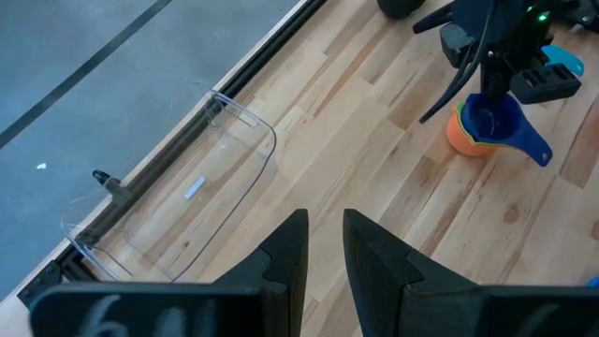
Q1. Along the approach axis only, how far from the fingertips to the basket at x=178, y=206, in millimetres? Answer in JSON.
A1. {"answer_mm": 326}

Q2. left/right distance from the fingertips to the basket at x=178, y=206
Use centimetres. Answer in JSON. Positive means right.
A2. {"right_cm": -20.3}

